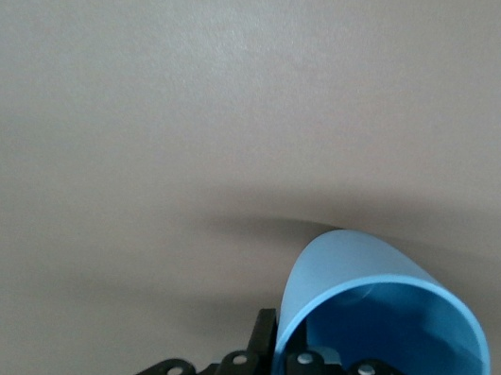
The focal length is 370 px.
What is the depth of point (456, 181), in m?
0.219
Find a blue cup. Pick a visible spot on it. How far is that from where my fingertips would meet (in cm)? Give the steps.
Where the fingertips would meet: pixel (281, 331), depth ≈ 16.4 cm
Blue cup: pixel (368, 302), depth ≈ 23.0 cm
Ahead = object depth − fingertip depth = 23.0 − 16.4 = 6.6 cm
Right of the fingertips ≈ 5.0 cm
Down from the fingertips ≈ 0.7 cm
Straight-line distance = √(ahead² + right² + down²) = √(6.6² + 5.0² + 0.7²) = 8.3 cm
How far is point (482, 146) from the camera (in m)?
0.215
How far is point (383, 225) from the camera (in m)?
0.224
